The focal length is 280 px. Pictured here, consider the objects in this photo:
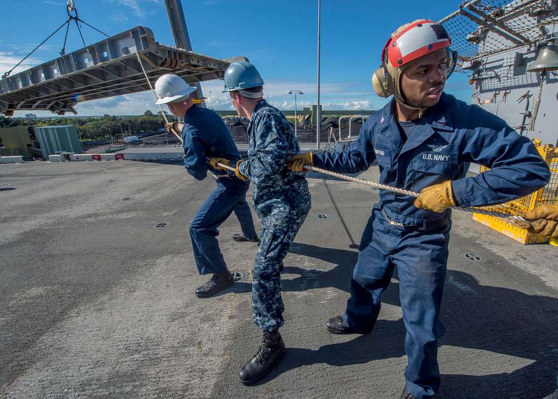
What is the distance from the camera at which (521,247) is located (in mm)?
3443

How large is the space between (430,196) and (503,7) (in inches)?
281

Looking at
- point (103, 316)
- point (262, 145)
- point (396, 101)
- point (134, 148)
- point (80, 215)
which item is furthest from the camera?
point (134, 148)

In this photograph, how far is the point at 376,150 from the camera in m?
1.71

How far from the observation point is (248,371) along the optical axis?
1.86 metres

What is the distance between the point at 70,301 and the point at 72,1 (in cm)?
1468

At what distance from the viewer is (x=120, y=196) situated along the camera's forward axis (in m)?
6.54

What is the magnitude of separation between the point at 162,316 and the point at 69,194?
6.20 m

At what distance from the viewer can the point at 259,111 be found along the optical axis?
2.02m

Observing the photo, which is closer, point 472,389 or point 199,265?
point 472,389

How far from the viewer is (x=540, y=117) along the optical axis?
20.1 ft

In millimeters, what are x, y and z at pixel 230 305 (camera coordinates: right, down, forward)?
(-463, 1016, 2646)

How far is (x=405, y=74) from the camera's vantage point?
144cm

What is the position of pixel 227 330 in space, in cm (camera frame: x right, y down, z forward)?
(-43, 110, 233)

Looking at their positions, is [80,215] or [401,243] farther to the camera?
[80,215]

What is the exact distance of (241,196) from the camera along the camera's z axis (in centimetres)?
304

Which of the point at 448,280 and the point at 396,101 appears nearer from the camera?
the point at 396,101

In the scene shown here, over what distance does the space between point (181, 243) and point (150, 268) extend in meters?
0.70

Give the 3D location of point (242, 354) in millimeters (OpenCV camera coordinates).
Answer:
(-274, 1170, 2082)

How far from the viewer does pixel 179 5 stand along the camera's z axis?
12.6 metres

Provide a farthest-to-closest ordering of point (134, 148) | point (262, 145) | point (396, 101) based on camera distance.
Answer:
1. point (134, 148)
2. point (262, 145)
3. point (396, 101)

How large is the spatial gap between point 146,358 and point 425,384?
191cm

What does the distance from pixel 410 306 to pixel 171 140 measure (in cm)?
2462
